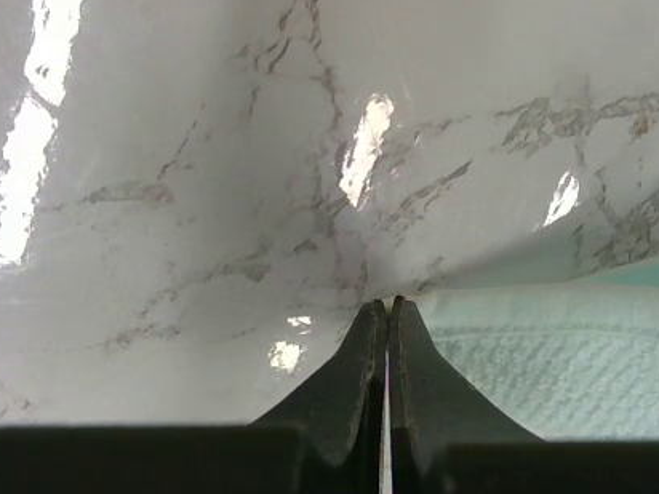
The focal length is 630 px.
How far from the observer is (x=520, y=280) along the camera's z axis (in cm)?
15.9

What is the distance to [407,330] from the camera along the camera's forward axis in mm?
122

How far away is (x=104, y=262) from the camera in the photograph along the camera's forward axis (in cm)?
13.7

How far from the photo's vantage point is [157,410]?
155 millimetres

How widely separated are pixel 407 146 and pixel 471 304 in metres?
0.045

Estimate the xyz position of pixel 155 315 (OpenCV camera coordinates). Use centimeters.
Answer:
(-3.8, 1.5, 14.4)

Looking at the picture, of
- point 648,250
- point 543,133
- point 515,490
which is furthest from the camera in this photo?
point 648,250

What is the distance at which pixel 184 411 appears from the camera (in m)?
0.157

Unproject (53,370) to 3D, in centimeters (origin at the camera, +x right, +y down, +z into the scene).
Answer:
(-6.1, 2.7, 14.5)

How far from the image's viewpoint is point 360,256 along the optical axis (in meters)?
0.147

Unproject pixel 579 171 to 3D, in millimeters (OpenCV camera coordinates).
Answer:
(62, -19, 149)

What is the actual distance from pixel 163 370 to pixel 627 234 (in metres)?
0.122

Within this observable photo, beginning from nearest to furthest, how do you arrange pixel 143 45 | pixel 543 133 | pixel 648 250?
pixel 143 45 < pixel 543 133 < pixel 648 250

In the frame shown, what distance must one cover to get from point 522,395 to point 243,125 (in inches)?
3.98

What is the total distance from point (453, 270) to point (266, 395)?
0.184ft

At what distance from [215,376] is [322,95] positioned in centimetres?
7.2

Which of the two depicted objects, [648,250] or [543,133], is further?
[648,250]

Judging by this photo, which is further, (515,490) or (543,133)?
(543,133)

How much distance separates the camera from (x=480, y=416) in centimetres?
8.1

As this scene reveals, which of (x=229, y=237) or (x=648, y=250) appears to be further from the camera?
(x=648, y=250)

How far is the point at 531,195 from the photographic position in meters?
0.149

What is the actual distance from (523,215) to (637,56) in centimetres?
4.5

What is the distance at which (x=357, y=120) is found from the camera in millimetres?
134
